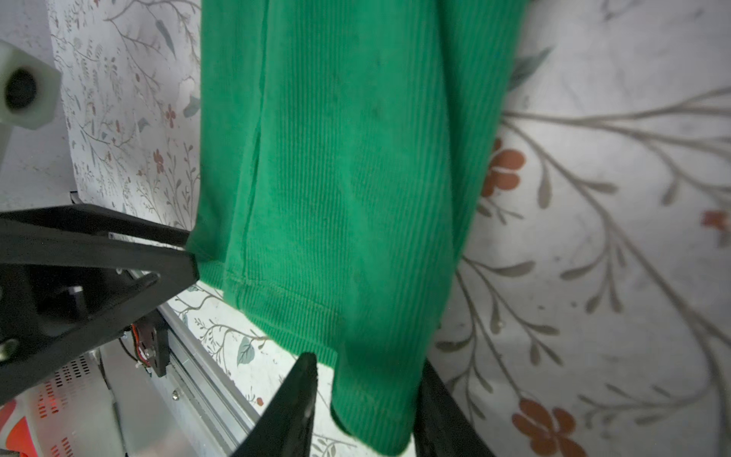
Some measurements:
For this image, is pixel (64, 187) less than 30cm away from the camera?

no

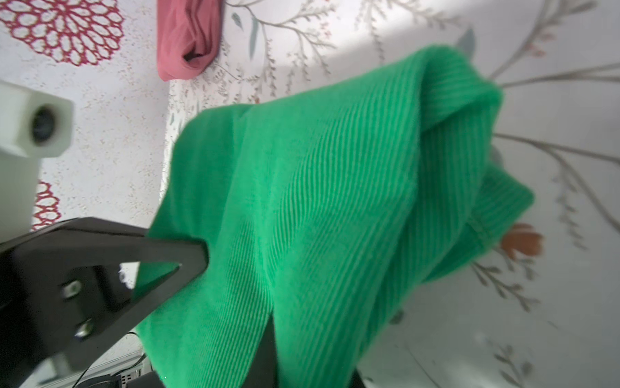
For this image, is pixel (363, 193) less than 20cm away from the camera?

yes

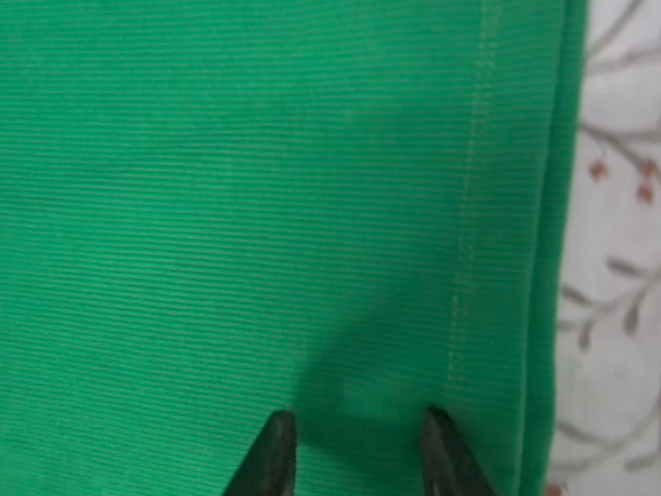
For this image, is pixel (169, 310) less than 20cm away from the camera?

yes

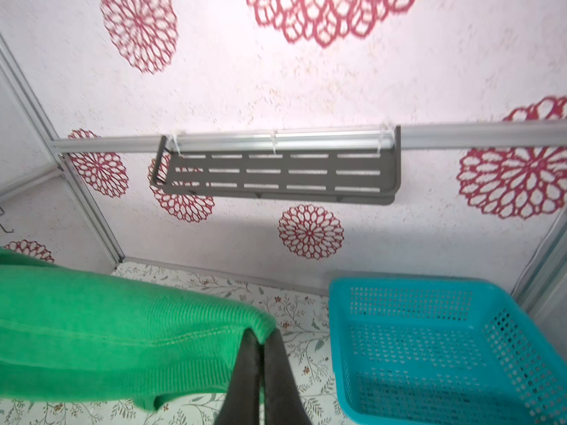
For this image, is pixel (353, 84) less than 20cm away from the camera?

no

